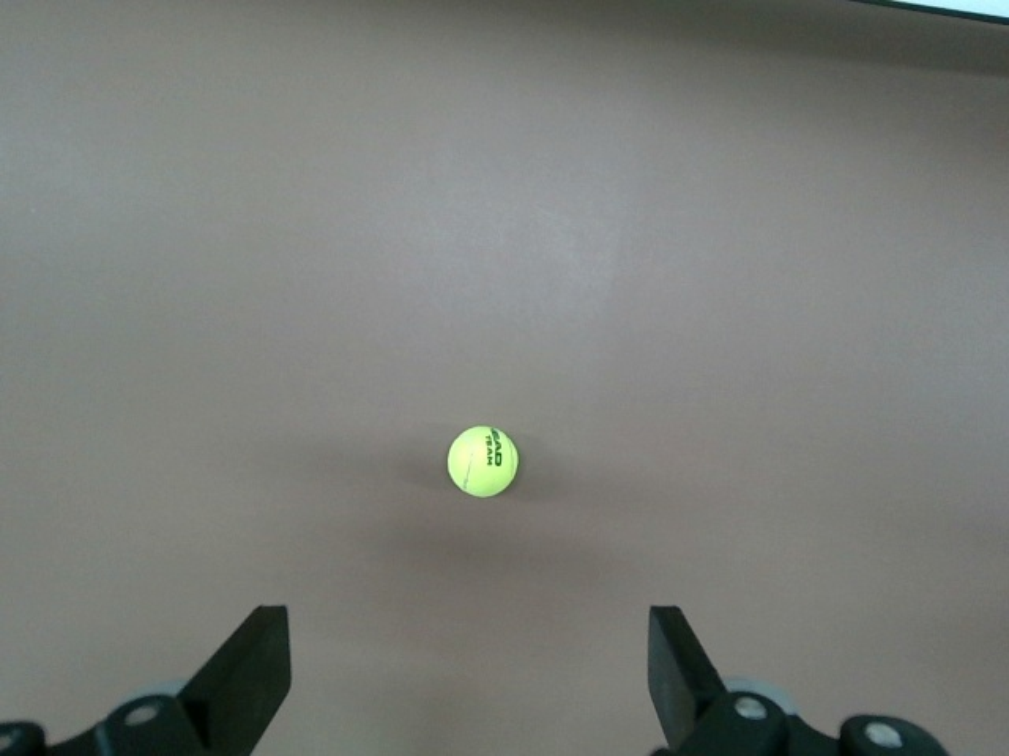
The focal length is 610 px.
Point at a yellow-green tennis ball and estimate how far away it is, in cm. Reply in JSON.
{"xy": [481, 455], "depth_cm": 55.4}
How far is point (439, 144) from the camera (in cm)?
58.4
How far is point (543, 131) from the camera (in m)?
0.582
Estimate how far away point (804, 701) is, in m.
0.627
